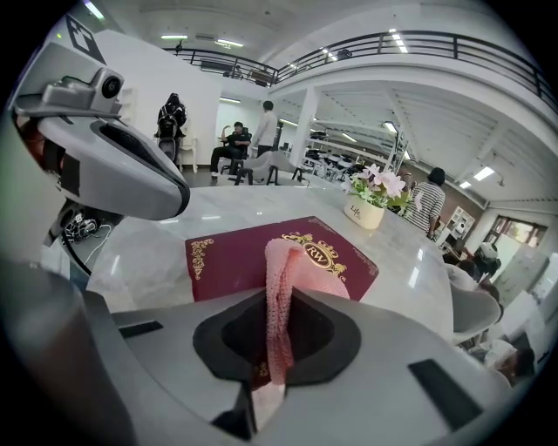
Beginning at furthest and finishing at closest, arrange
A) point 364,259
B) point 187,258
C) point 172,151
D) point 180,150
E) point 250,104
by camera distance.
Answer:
point 250,104 → point 180,150 → point 172,151 → point 364,259 → point 187,258

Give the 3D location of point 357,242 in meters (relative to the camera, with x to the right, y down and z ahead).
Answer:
(0.190, 0.053, 0.300)

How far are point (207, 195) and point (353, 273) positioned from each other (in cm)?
36.7

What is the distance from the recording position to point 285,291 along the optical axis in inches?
3.43

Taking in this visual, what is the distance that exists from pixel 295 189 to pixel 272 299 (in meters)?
0.485

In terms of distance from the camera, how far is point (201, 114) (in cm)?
218.3

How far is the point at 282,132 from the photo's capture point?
4.448 metres

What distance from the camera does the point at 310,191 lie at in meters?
0.568

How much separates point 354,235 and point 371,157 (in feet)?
6.867

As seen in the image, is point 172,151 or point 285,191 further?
point 172,151

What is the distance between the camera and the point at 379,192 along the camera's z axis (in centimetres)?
31.3

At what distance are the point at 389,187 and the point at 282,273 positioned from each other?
1.179ft

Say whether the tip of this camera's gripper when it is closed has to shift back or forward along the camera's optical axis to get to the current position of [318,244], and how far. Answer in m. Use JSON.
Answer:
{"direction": "forward", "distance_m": 0.080}

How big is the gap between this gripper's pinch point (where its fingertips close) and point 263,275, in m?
0.021

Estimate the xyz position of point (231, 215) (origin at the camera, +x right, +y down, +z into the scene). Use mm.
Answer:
(-110, -13, 275)

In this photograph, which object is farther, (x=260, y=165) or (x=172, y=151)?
(x=172, y=151)

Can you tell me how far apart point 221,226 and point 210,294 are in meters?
0.164

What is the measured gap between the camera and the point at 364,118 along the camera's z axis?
3061 mm

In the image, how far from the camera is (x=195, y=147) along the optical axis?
2.404 metres

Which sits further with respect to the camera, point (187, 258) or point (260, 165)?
point (260, 165)

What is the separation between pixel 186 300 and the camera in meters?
0.116

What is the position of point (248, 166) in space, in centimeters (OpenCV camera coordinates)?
(-38.4, -62.2, 139.8)

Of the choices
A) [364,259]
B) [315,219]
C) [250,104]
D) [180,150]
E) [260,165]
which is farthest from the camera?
[250,104]

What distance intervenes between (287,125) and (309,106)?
2283 millimetres

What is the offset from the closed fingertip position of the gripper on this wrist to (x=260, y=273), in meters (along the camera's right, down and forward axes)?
(-0.015, -0.001, 0.019)

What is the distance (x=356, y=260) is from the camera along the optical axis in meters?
0.173

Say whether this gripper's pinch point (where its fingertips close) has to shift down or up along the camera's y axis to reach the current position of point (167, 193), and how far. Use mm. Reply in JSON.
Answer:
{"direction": "up", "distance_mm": 69}
